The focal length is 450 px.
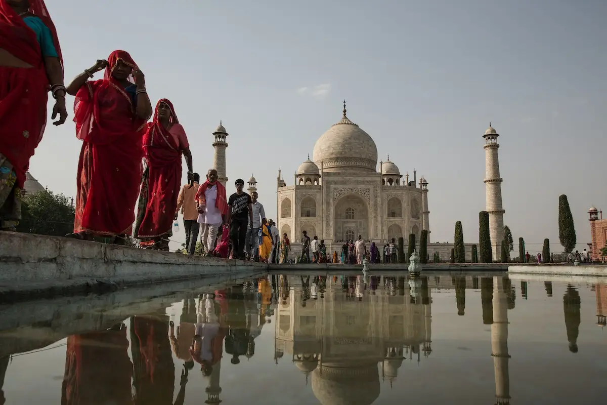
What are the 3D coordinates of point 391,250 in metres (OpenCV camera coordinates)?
(3.01, 1.65, 15.43)

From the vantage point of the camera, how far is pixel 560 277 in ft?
22.2

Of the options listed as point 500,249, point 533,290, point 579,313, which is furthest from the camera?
point 500,249

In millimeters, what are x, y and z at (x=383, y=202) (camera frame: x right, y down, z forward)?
(5391, 17, 30297)

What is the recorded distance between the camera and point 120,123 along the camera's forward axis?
3389 millimetres

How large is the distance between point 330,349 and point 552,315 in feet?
4.12

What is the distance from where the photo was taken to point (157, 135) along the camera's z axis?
4.46 meters

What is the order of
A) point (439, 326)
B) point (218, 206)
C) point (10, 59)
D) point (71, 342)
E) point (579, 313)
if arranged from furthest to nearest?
1. point (218, 206)
2. point (10, 59)
3. point (579, 313)
4. point (439, 326)
5. point (71, 342)

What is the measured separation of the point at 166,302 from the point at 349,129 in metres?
33.2

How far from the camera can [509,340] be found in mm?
1325

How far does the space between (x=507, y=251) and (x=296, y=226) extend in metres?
13.0

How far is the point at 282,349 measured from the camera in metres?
1.21

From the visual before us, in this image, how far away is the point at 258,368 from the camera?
1.01 m

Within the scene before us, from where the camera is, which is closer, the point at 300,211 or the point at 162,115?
the point at 162,115

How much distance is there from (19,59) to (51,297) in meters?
1.35

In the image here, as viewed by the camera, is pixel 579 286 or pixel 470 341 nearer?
pixel 470 341

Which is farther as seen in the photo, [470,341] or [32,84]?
[32,84]

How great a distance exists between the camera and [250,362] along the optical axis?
106 cm

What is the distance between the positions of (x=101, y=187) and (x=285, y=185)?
29.7 metres

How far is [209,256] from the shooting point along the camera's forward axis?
5.00 meters

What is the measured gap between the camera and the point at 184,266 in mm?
4148

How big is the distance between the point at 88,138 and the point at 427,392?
3175mm

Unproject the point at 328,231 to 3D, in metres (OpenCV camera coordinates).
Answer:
(1.64, 1.91, 29.59)
